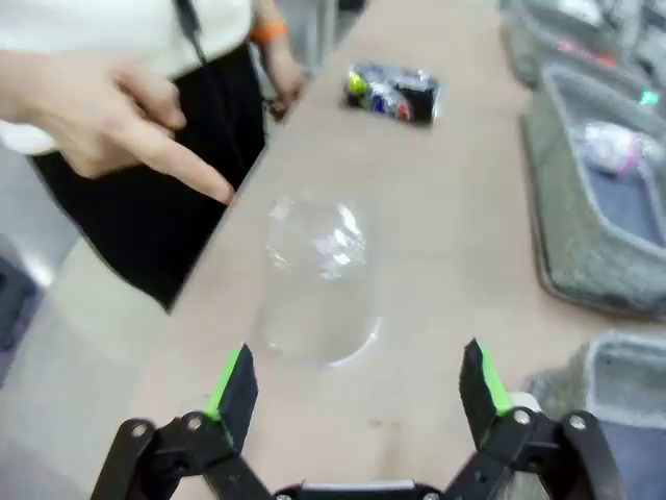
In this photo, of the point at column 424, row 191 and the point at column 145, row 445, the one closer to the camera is the point at column 145, row 445.
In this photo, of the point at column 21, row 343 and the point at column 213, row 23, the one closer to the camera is the point at column 213, row 23.
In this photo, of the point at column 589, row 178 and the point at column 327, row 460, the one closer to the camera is the point at column 327, row 460.
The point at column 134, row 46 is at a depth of 27 centimeters.
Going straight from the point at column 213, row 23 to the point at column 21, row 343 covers 156 centimeters.
